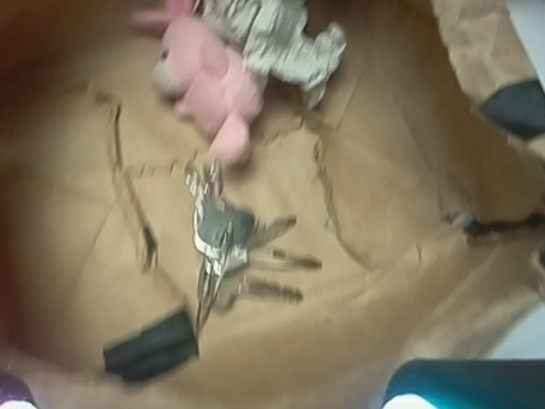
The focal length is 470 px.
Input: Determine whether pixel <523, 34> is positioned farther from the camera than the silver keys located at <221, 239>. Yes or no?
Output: Yes
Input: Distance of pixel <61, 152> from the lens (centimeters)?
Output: 23.9 centimeters
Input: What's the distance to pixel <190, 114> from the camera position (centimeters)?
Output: 24.4 centimeters
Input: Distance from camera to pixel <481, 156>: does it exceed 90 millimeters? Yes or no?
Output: Yes
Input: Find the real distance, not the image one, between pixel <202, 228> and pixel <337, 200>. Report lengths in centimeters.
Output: 7.4 centimeters
